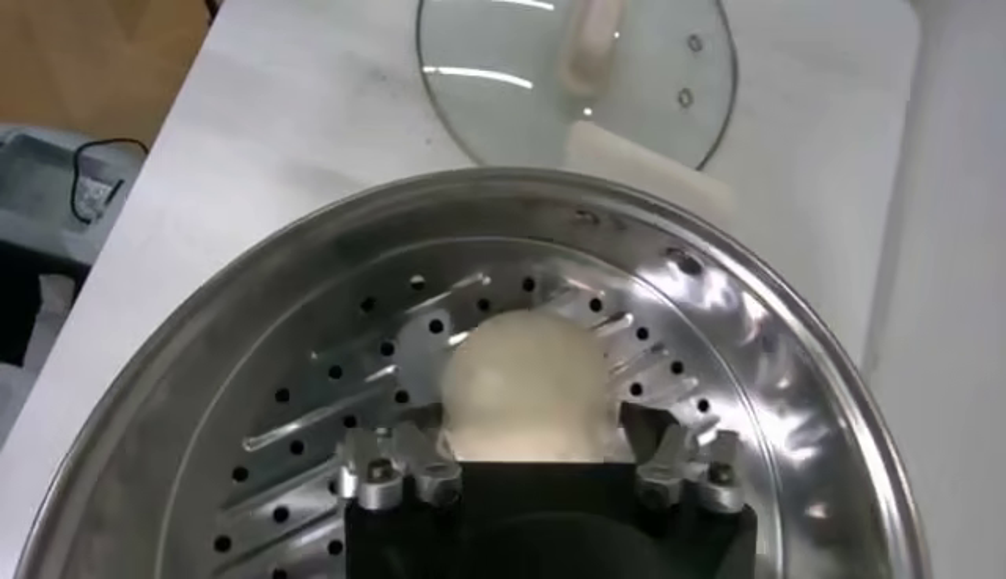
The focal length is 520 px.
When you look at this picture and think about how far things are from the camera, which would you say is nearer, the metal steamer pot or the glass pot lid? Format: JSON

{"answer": "metal steamer pot"}

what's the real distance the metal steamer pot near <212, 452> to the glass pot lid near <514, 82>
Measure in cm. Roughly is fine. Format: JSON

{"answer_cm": 35}

